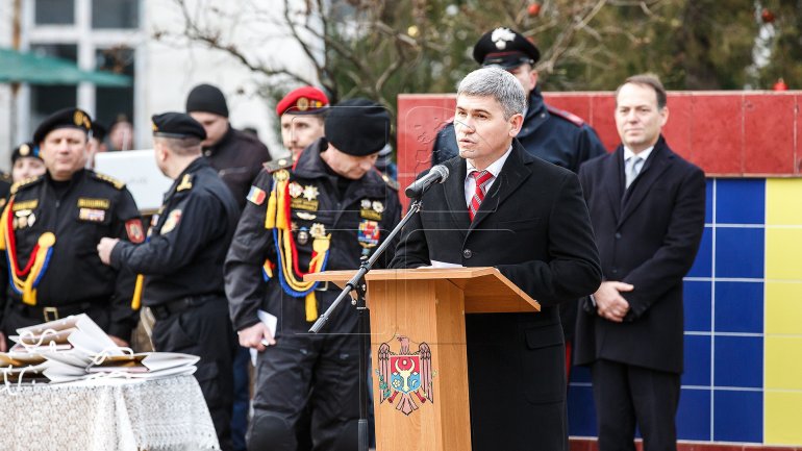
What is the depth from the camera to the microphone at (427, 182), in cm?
828.5
